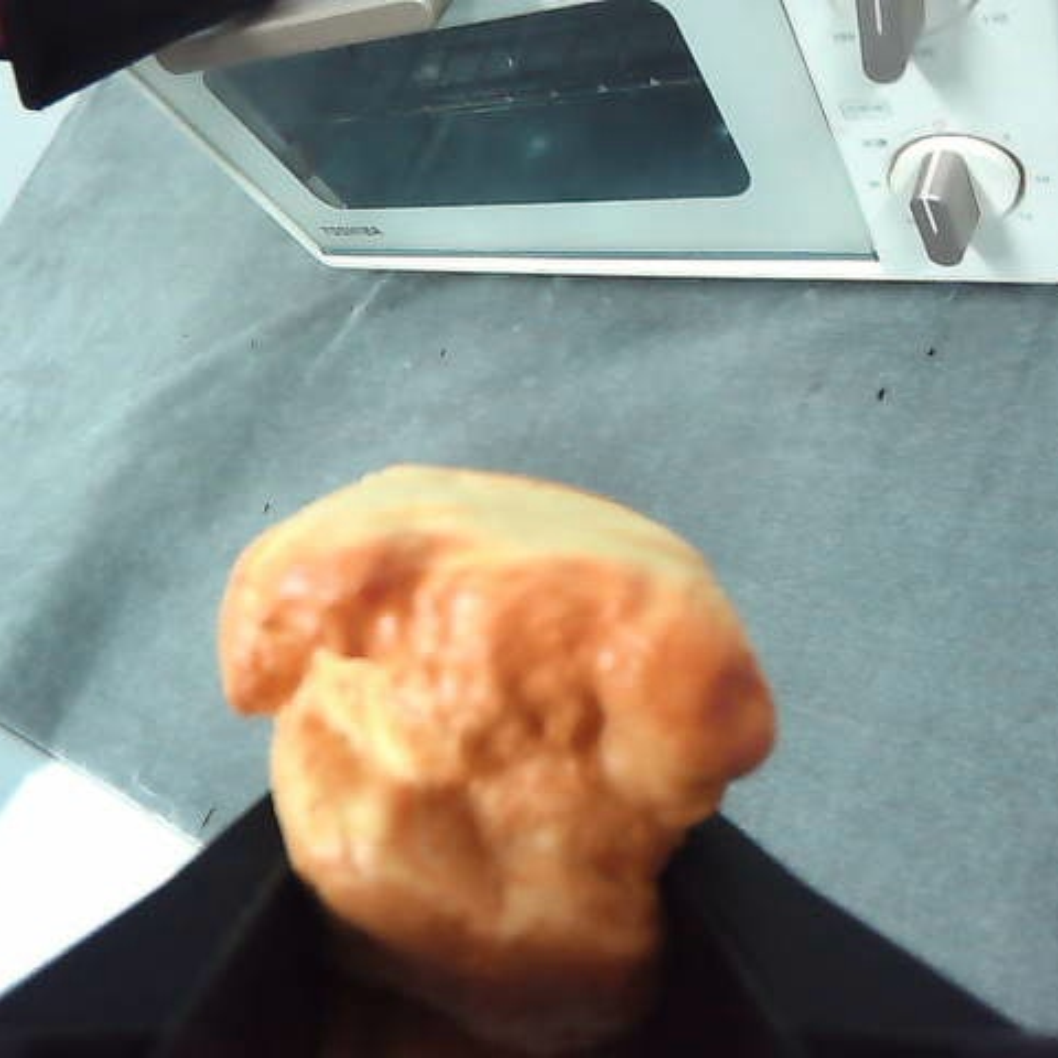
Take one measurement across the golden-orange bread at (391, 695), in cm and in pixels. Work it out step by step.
Real span ≈ 4.5 cm
Endpoints: (220, 613), (682, 834)
Span in the image = sqrt((682 - 220)^2 + (834 - 613)^2) = 512 px
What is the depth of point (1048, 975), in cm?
26.8
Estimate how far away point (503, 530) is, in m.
0.09
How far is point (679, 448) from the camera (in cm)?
40.0
